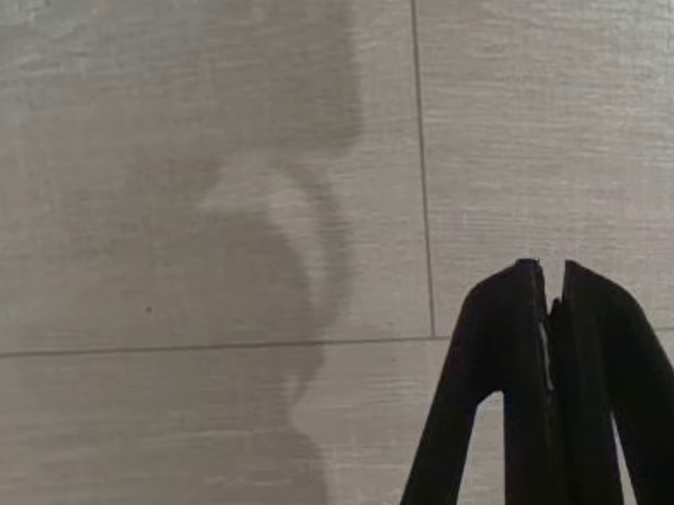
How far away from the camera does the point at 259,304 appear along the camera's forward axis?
46.0 cm

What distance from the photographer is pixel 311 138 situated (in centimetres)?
43.6

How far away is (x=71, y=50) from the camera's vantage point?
0.437 metres

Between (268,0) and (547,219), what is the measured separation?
13.3 centimetres

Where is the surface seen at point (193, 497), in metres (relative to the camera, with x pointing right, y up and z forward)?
(-0.061, -0.107, 0.492)

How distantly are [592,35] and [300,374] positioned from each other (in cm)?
17.8

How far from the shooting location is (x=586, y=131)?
42.2 centimetres

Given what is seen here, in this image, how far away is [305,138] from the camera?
1.431 feet

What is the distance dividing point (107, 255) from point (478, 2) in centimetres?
17.6

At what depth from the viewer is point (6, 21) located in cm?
43.6

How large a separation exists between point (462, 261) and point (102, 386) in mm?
161

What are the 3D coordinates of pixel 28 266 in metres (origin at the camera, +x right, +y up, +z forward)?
(-0.122, -0.006, 0.467)

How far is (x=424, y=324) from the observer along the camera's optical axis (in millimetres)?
454

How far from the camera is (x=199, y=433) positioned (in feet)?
1.581

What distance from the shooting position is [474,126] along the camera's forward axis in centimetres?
42.7

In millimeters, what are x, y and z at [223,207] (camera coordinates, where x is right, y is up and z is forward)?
(-43, 17, 449)
